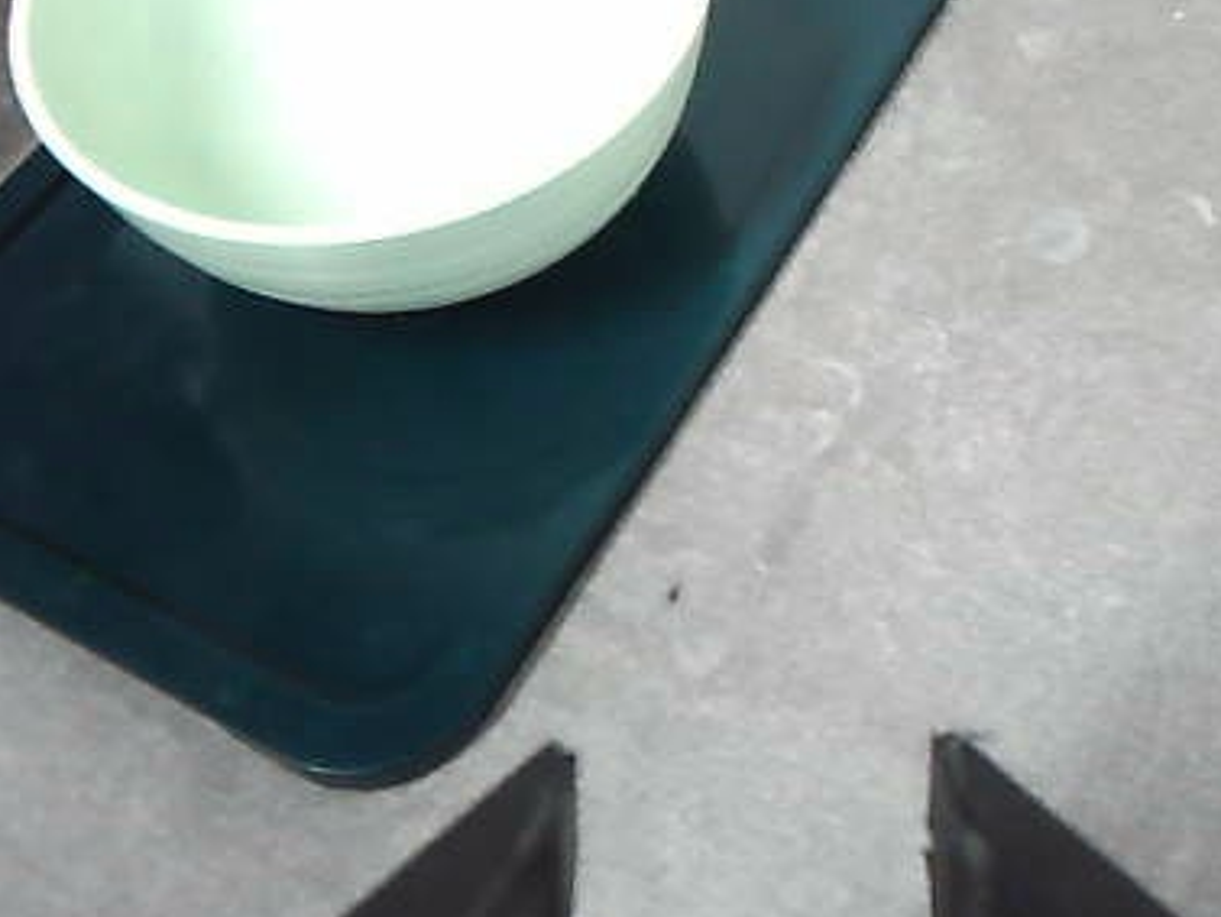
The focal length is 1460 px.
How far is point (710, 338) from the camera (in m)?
0.30
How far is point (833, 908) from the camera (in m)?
0.25
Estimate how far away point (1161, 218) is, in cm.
31.9
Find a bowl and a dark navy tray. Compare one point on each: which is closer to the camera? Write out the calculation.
Bowl: at (354, 27), depth ≈ 32.6 cm
Dark navy tray: at (319, 520), depth ≈ 28.5 cm
Compare the depths: 28.5 < 32.6
Answer: dark navy tray
